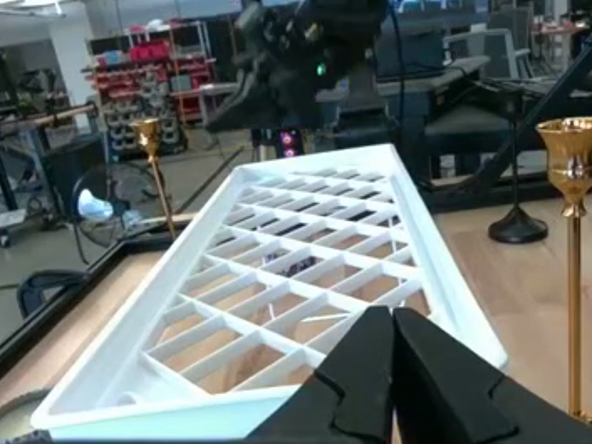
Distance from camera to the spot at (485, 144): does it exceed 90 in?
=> no
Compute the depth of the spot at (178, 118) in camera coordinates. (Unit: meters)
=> The spot at (178, 118) lies at roughly 4.362 m from the camera.
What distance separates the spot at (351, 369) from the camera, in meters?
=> The estimated depth of the spot at (351, 369) from the camera is 0.076 m.
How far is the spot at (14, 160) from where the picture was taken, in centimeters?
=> Seen from the camera, the spot at (14, 160) lies at a depth of 383.1 cm.
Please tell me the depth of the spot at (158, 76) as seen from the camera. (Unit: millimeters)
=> The z-distance from the camera to the spot at (158, 76) is 4292 mm.
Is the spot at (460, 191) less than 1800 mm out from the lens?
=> yes
